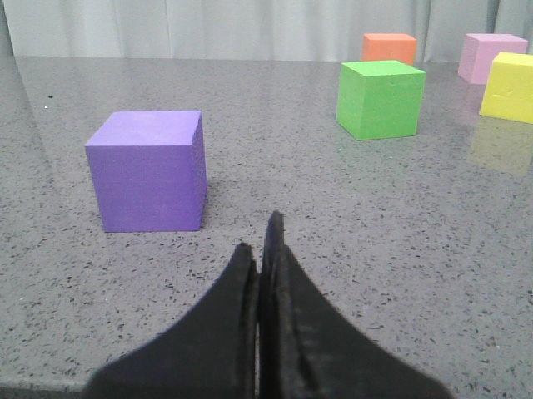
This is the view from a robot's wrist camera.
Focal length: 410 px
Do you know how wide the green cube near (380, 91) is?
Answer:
8.1 centimetres
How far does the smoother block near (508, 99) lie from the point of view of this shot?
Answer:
43.6 centimetres
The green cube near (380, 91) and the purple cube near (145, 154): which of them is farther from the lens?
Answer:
the green cube
